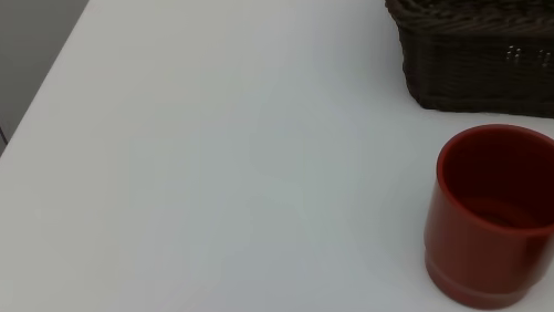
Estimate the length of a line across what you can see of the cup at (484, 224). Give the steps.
Physical span: about 10.9 cm
Edge pixels: (444, 292), (539, 134)
Span in the image = sqrt((539 - 444)^2 + (292 - 134)^2) = 184 px
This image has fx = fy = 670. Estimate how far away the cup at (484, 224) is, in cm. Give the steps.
Distance = focal length * physical span / span in the image = 670 * 10.9 / 184 = 39.7 cm
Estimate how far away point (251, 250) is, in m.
0.432
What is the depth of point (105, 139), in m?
0.489
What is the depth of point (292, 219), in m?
0.450
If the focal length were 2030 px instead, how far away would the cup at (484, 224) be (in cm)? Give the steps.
Distance = focal length * physical span / span in the image = 2030 * 10.9 / 184 = 120.3 cm
